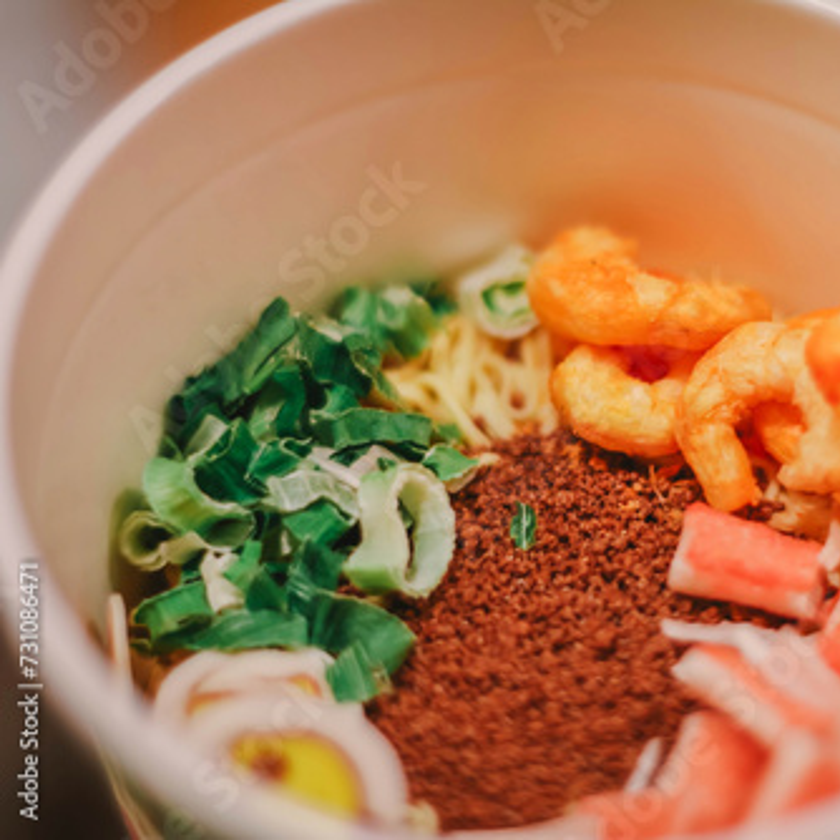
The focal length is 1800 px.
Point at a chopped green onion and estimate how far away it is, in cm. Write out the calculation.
Location: (391, 534)
Opposite edges: (393, 589), (413, 466)
Span in the image = sqrt((413 - 393)^2 + (589 - 466)^2) = 125 px
Actual span ≈ 1.1 cm
Depth = focal length * actual span / span in the image = 1800 * 1.1 / 125 = 15.8 cm
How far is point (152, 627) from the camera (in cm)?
15.4
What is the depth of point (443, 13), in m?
0.16
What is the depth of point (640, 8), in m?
0.16
